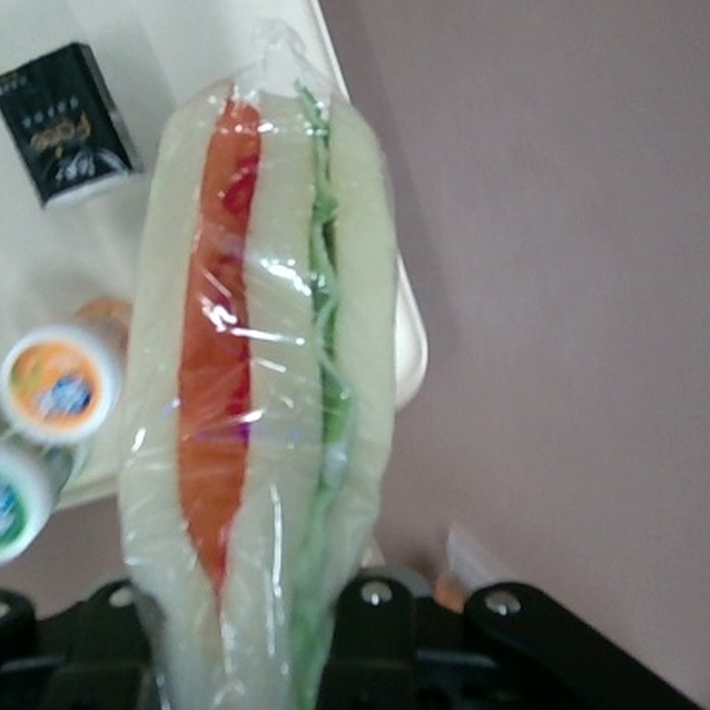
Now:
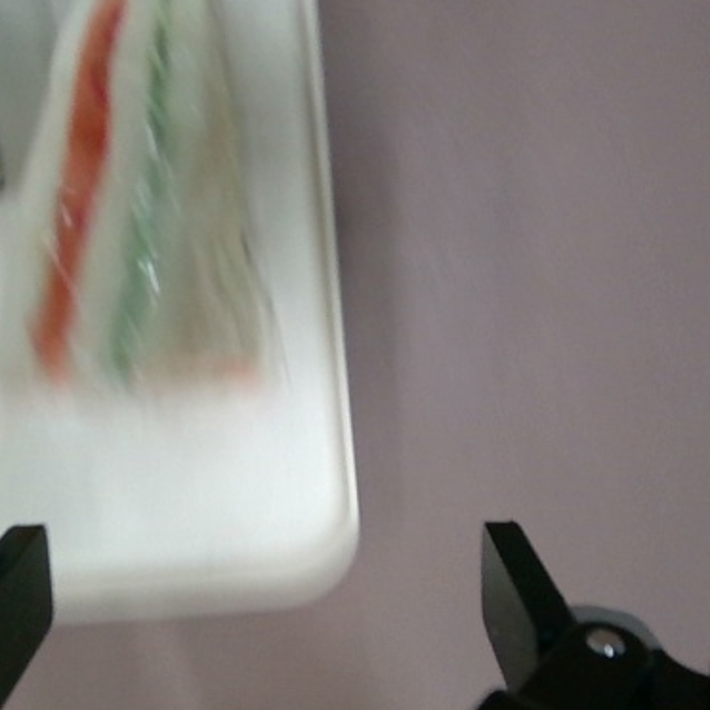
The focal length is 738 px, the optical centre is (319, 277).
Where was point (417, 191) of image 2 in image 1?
[416, 109]
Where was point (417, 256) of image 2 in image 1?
[427, 154]
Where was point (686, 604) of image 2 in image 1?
[691, 371]
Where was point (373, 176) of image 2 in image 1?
[384, 106]
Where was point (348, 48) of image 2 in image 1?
[347, 24]
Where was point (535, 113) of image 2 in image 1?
[484, 37]
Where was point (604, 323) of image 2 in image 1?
[571, 172]
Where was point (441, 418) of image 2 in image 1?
[472, 267]
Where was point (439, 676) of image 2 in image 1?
[519, 466]
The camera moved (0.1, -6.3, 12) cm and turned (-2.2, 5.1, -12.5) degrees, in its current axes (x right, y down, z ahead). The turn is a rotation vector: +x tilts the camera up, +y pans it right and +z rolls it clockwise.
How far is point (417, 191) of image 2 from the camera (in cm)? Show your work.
Same point in image 1: (416, 109)
Lens distortion: small
With the camera's turn undone = (416, 109) rotated by (2.2, -5.1, 12.5) degrees = (388, 99)
Shift in y = 99 - 191 = -92 px
Pixels from centre = 99 - 277 = -178 px
Depth = (focal length · move down - pixels from centre · move ahead) / shift = (738 · (-6.3) - (-178) · 12) / (-92) = (-4649.4 - (-2136)) / (-92) = -2513.4 / (-92) = 27.3 cm
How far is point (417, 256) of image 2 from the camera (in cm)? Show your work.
Same point in image 1: (427, 154)
Lens distortion: small
With the camera's turn undone = (427, 154) rotated by (2.2, -5.1, 12.5) degrees = (389, 145)
Shift in y = 145 - 256 = -111 px
Pixels from centre = 145 - 277 = -132 px
Depth = (focal length · move down - pixels from centre · move ahead) / shift = (738 · (-6.3) - (-132) · 12) / (-111) = (-4649.4 - (-1584)) / (-111) = -3065.4 / (-111) = 27.6 cm
